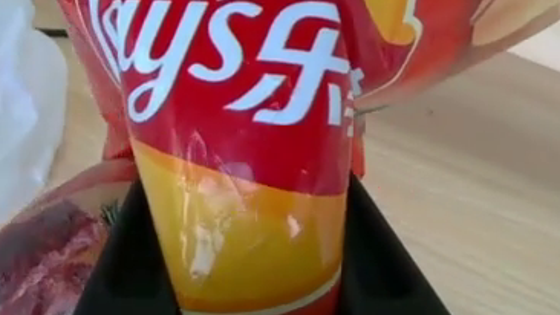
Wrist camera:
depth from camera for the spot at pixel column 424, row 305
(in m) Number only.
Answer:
0.078
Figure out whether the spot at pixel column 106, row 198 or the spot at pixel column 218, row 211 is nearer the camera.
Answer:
spot at pixel column 218, row 211
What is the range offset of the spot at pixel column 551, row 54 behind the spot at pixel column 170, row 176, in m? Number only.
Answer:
0.388
